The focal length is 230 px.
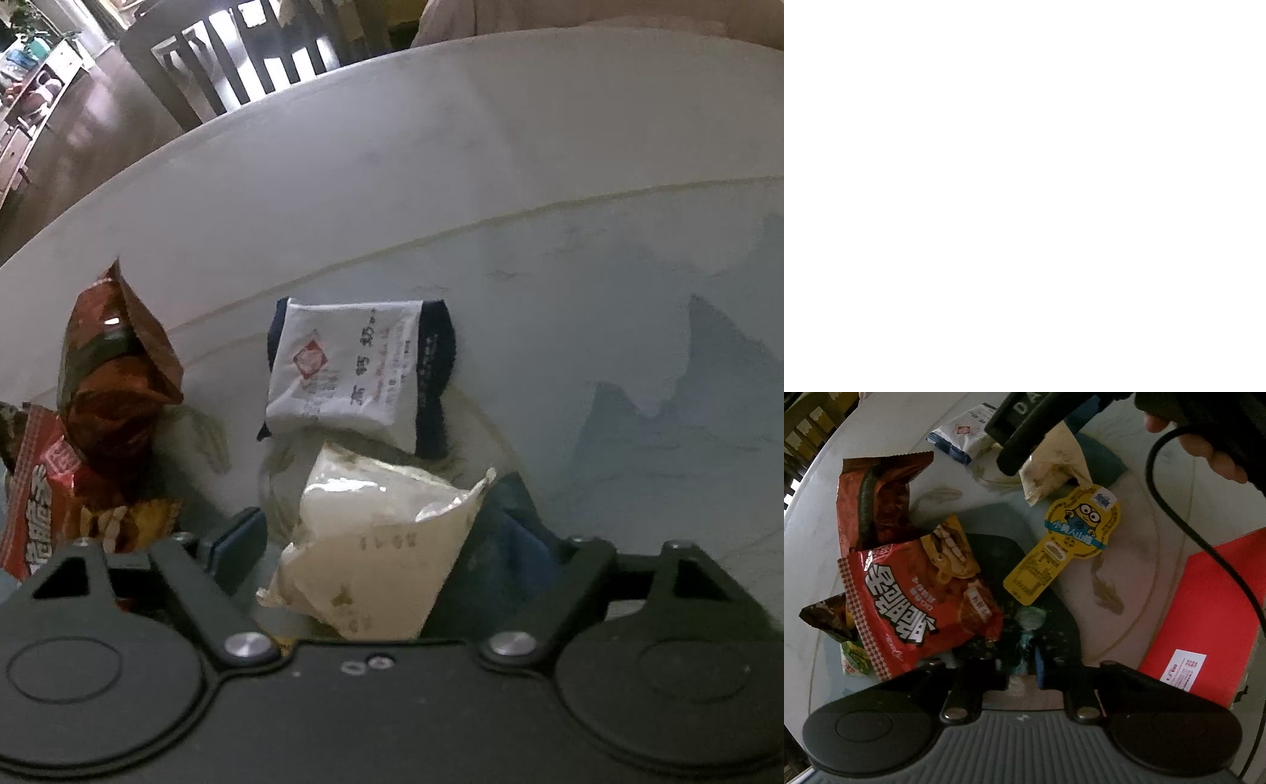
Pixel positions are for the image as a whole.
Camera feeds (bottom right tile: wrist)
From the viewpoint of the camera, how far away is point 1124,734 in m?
0.049

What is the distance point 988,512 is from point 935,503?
47 millimetres

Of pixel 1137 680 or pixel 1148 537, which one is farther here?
pixel 1148 537

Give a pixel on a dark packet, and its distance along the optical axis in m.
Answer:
(1022,630), 0.162 m

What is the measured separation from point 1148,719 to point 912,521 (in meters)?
0.200

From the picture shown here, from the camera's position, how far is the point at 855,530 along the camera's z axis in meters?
0.122

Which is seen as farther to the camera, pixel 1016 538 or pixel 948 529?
pixel 1016 538

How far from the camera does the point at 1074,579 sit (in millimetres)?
168

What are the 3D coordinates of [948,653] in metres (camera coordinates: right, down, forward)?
(-0.053, 0.042, 0.154)

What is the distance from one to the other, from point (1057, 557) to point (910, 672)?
11.8cm

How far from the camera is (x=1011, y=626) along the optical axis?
162mm

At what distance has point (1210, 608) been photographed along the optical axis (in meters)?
0.117

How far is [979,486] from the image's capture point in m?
0.171

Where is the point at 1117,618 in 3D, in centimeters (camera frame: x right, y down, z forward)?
(7.6, 1.8, 16.9)

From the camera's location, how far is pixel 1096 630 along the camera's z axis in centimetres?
16.7

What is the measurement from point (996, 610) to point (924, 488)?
0.417ft

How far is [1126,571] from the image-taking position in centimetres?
17.1

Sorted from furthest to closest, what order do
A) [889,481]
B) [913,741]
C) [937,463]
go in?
[937,463] → [889,481] → [913,741]
